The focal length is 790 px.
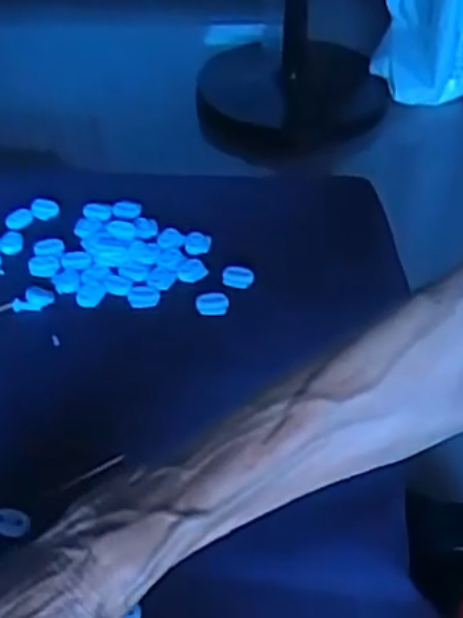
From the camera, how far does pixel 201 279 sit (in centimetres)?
56.9

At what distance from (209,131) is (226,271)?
1.057 m

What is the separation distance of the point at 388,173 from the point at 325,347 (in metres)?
1.290

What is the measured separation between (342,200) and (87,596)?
442 millimetres

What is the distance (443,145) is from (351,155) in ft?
0.790

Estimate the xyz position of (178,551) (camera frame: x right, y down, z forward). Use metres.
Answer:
(-0.021, 0.098, 0.314)

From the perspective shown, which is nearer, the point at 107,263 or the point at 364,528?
the point at 364,528

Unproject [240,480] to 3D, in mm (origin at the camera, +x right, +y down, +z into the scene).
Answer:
(4, 70, 320)

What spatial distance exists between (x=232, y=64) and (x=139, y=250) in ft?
3.842

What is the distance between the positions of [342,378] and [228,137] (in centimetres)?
132.1

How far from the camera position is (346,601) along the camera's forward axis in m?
0.387

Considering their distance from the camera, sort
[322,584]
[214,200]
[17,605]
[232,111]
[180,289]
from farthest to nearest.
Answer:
1. [232,111]
2. [214,200]
3. [180,289]
4. [322,584]
5. [17,605]

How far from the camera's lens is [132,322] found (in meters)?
0.541

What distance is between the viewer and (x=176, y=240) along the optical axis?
59.8cm

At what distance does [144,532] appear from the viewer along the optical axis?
311mm

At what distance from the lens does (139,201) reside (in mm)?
648

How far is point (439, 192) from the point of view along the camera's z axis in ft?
5.995

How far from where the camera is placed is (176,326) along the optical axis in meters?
0.539

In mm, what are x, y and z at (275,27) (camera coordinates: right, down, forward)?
(118, -768, 2257)

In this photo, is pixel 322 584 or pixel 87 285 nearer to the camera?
pixel 322 584

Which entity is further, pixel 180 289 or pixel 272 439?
pixel 180 289

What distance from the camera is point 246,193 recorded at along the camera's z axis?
0.661 meters

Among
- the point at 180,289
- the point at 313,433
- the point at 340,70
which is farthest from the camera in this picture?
the point at 340,70
